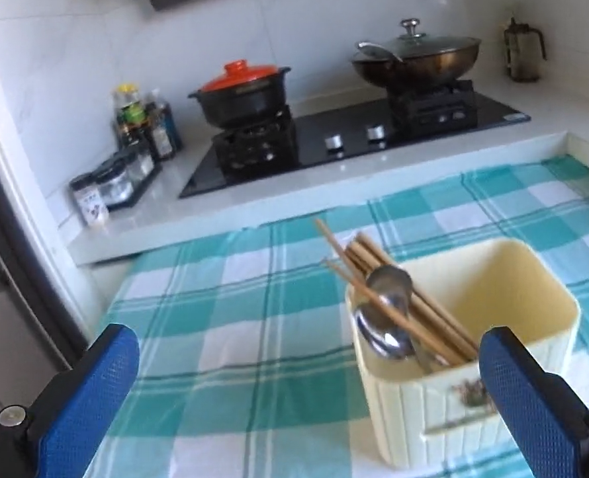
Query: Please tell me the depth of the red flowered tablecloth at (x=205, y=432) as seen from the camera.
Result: no red flowered tablecloth visible
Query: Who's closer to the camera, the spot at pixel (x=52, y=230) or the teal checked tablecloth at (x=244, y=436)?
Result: the teal checked tablecloth at (x=244, y=436)
